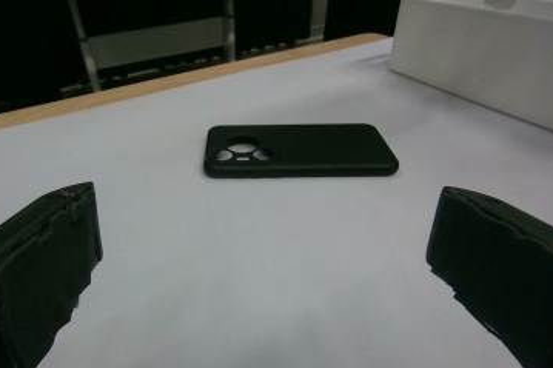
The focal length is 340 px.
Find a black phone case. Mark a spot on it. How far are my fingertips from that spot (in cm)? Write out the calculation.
Where the fingertips would meet: at (261, 207), depth ≈ 11.4 cm
Black phone case: at (274, 150), depth ≈ 29.1 cm
Forward = object depth − fingertip depth = 29.1 − 11.4 = 17.7 cm
Right of the fingertips ≈ 2.7 cm
Down from the fingertips ≈ -3.8 cm
Distance = √(forward² + right² + down²) = √(17.7² + 2.7² + (-3.8)²) = 18.3 cm
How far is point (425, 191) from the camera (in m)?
0.262
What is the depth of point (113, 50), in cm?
162.3
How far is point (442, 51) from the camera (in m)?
0.390
